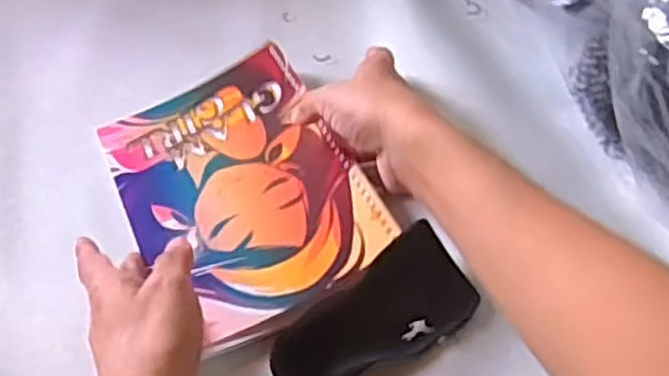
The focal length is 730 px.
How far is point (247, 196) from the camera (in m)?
0.464
